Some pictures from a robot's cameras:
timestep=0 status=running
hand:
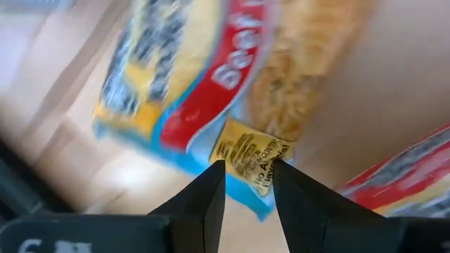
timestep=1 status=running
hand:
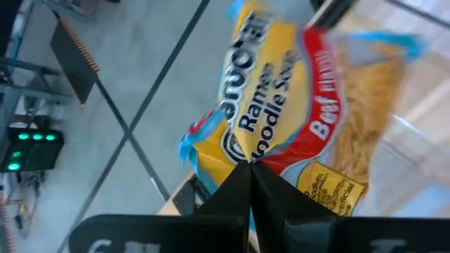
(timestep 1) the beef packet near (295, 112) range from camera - 11 cm.
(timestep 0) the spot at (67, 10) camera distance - 15 cm.
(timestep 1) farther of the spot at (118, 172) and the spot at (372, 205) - The spot at (118, 172).
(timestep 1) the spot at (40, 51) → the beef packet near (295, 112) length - 382 cm.
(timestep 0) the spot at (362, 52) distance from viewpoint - 12 cm.
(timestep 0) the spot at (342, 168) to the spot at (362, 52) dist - 6 cm.
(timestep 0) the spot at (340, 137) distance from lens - 13 cm.
